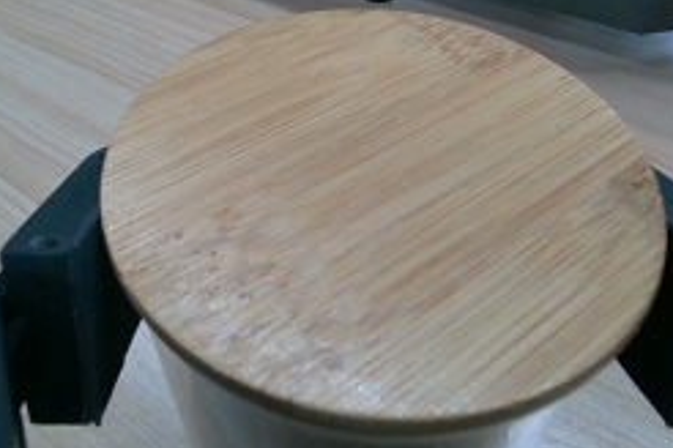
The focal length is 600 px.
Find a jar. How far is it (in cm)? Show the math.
Pixel: (378, 225)
Edges: (105, 239), (666, 239)
Size in the image = 666 - 105 = 561 px
Actual size ~ 6.5 cm
Distance = focal length * actual size / size in the image = 600 * 6.5 / 561 = 7.0 cm
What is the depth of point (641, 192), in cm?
7.3
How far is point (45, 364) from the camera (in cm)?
7.1
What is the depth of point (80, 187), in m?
0.082
